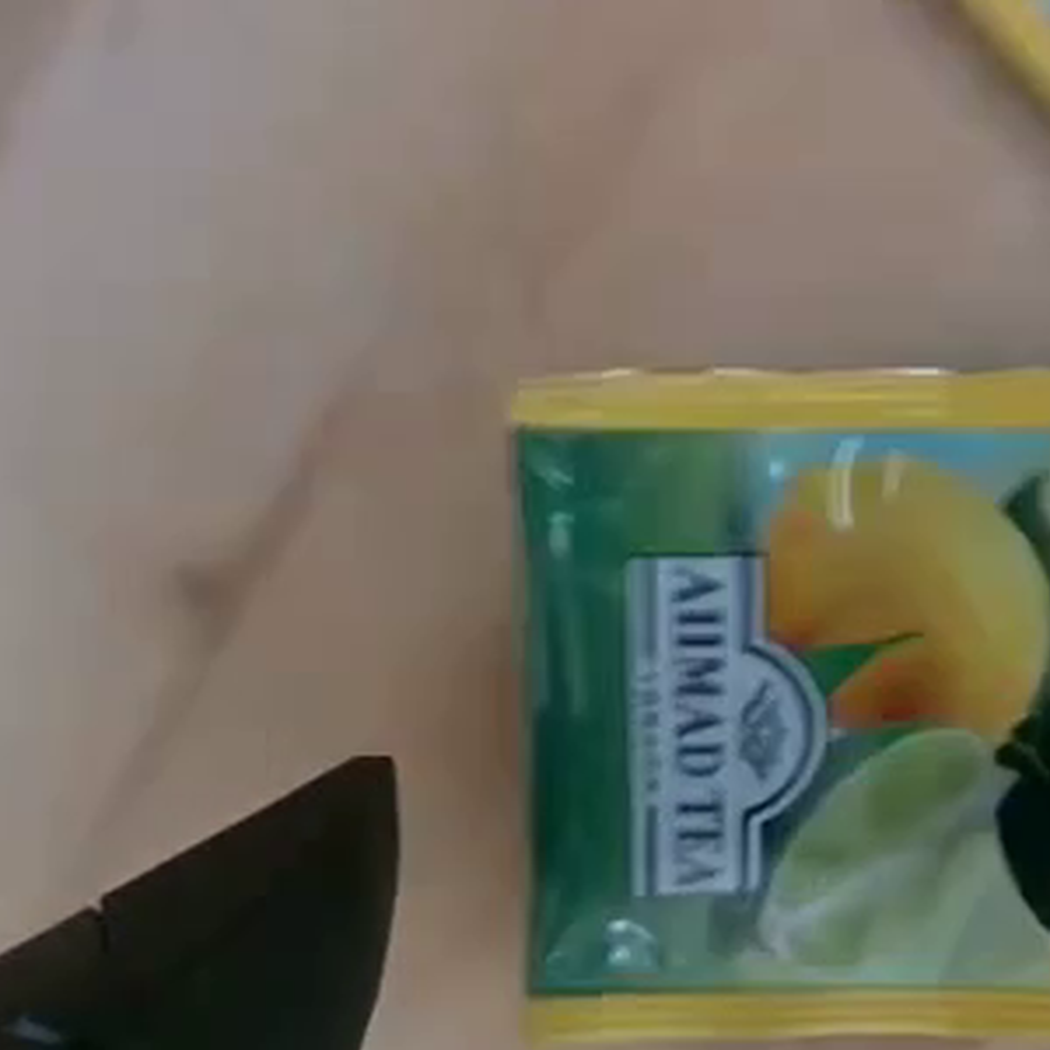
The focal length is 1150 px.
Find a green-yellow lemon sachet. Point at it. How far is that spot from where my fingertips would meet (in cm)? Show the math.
Where the fingertips would meet: at (763, 823), depth ≈ 10.9 cm
Green-yellow lemon sachet: at (894, 575), depth ≈ 10.4 cm
Ahead = object depth − fingertip depth = 10.4 − 10.9 = -0.5 cm
Right of the fingertips ≈ 1.1 cm
Down from the fingertips ≈ -2.3 cm
Distance = √(ahead² + right² + down²) = √((-0.5)² + 1.1² + (-2.3)²) = 2.6 cm
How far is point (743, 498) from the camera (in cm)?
10.5
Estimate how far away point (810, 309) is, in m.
0.108
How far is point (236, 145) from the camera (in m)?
0.114
